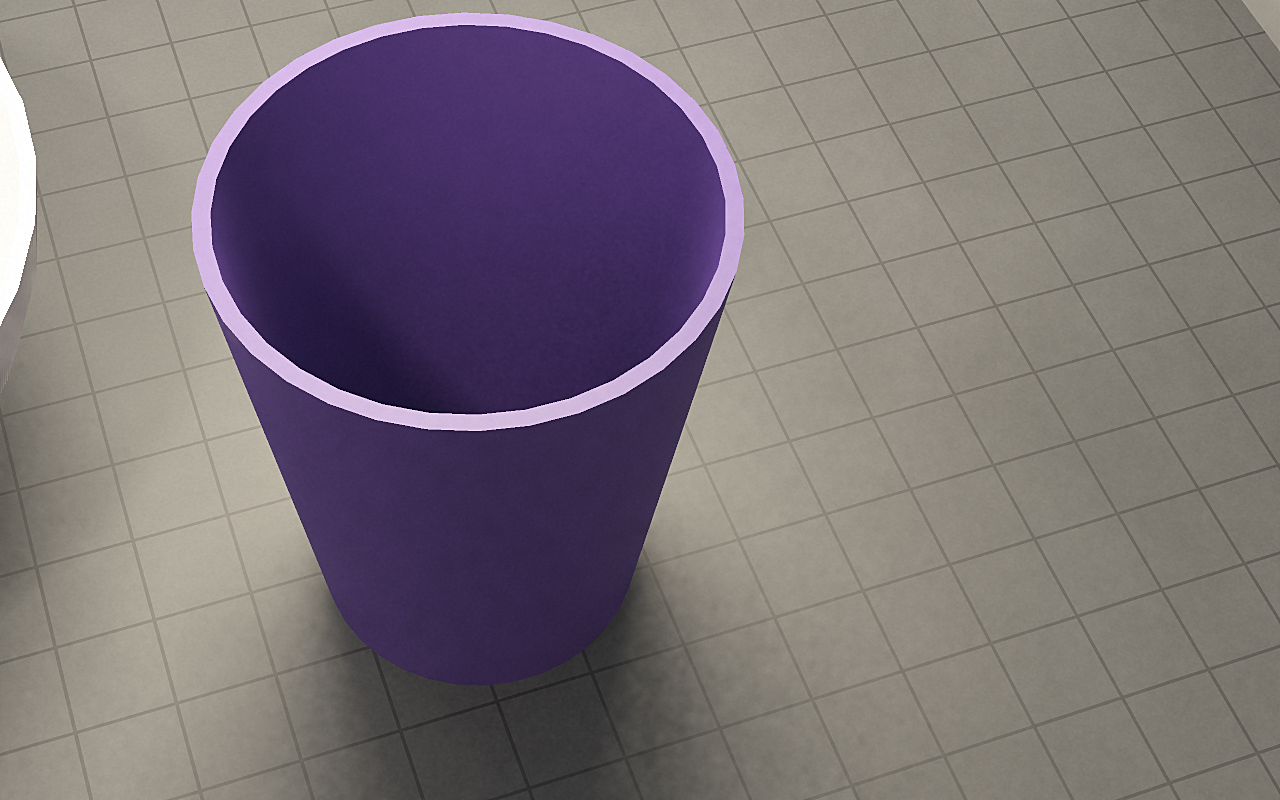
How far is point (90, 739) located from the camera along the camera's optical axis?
395 millimetres

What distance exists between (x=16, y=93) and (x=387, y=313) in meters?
0.080

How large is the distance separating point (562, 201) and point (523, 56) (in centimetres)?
3.2

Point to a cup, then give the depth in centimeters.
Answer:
(473, 293), 41.0 centimeters

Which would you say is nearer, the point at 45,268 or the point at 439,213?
the point at 439,213

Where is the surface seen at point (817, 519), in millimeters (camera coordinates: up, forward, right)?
(-24, 432, 36)

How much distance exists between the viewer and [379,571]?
0.367m

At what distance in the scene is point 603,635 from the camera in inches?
16.28

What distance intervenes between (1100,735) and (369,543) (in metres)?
0.148

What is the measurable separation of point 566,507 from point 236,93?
192mm

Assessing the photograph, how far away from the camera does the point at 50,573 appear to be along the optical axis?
1.365ft

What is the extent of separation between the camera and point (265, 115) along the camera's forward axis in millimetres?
353

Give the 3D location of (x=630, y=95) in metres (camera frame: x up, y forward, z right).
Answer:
(0.052, 0.363, -0.002)

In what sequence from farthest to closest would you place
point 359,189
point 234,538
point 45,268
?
point 45,268, point 234,538, point 359,189

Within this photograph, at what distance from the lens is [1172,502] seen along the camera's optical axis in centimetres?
43.8

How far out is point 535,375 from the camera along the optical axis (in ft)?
1.392

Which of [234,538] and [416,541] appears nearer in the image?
[416,541]

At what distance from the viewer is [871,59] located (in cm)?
51.0
